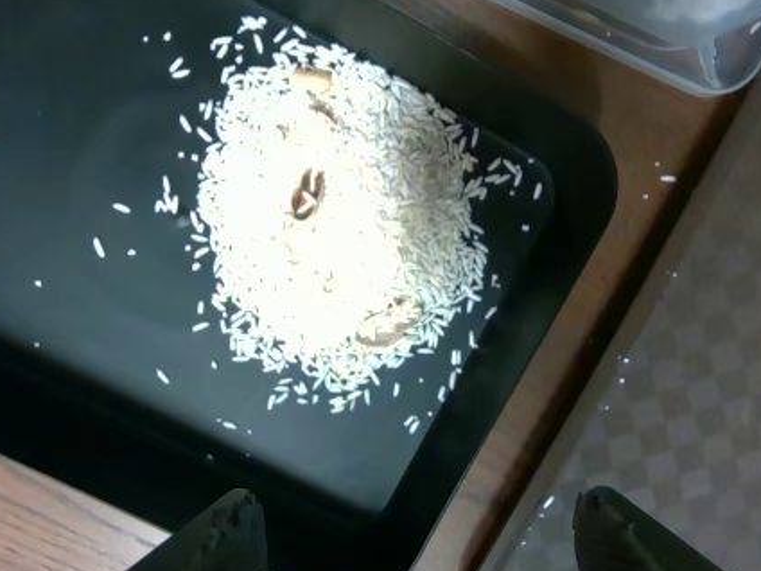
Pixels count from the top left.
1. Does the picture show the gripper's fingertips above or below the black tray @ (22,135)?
below
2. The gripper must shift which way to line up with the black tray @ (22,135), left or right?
left
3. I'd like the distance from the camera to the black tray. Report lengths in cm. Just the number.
21.4
